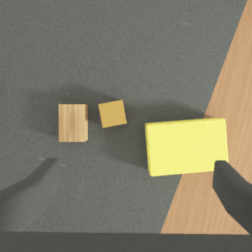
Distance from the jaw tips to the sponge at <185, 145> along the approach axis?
17.7 centimetres.
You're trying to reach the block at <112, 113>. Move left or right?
Left.
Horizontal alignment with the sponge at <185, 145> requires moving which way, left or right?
Right.
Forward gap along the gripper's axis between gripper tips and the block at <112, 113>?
18.4 centimetres.
